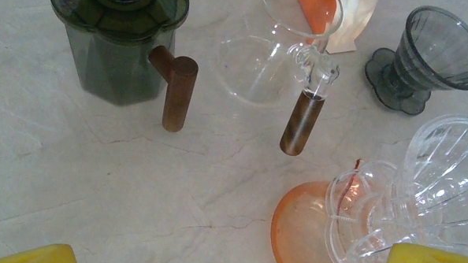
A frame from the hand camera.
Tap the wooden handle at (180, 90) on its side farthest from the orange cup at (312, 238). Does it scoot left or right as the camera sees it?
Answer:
right
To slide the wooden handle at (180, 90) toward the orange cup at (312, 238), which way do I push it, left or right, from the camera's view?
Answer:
right
